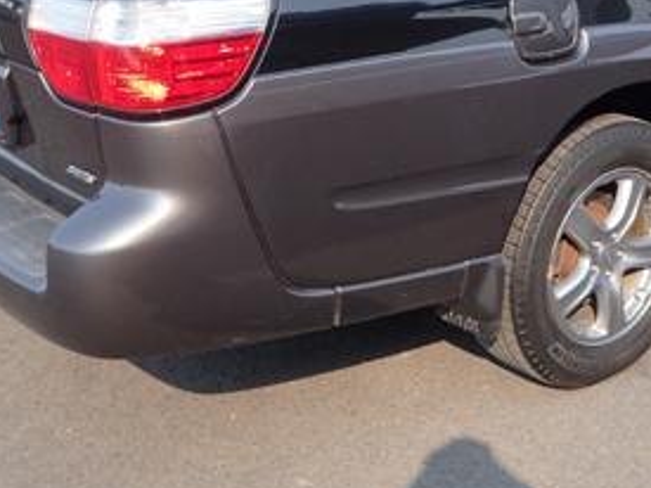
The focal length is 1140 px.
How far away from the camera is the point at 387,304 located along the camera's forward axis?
2925 millimetres

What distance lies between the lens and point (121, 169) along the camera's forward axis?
261 cm

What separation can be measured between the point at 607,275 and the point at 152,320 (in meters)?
1.36

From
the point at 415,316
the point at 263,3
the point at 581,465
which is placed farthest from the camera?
the point at 415,316

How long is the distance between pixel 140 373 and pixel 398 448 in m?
0.92

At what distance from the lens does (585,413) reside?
3252 mm

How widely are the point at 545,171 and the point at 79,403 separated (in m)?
1.51

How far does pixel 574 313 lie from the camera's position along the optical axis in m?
3.43

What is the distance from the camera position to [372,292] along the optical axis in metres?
2.88

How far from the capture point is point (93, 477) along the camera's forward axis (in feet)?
10.4

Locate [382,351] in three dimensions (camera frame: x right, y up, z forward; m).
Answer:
(0.18, -0.34, 3.64)

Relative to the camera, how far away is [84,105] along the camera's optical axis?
2.62 meters

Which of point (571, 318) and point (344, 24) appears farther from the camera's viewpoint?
point (571, 318)

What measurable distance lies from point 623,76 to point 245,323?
1218 mm

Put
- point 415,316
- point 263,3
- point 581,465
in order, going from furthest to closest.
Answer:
1. point 415,316
2. point 581,465
3. point 263,3

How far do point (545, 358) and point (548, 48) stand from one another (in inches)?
35.1

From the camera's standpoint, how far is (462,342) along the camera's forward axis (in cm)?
369

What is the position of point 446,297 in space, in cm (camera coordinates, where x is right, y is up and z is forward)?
(32, -14, 301)

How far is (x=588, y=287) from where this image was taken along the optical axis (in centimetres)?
329

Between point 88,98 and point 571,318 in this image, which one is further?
point 571,318

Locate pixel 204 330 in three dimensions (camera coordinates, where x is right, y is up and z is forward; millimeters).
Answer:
(-275, -197, 2750)

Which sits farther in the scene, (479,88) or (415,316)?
(415,316)

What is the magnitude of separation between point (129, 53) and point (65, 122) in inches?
13.6
